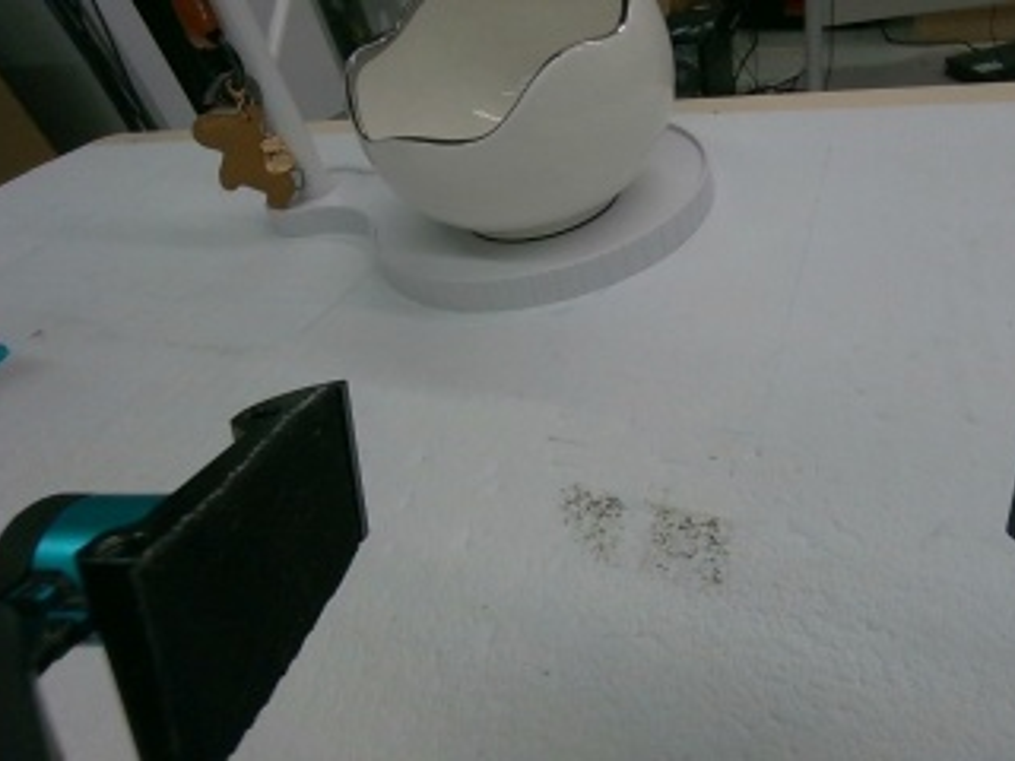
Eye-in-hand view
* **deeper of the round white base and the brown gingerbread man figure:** The brown gingerbread man figure
